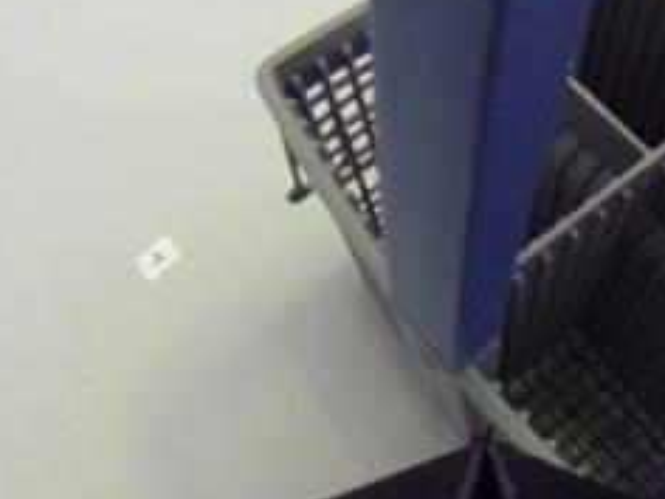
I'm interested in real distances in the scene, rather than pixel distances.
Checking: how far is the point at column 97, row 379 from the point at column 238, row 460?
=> 74mm or so.
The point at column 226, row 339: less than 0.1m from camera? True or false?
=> false
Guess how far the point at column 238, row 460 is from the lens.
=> It's about 227mm away.
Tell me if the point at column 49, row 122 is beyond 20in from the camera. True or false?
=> false
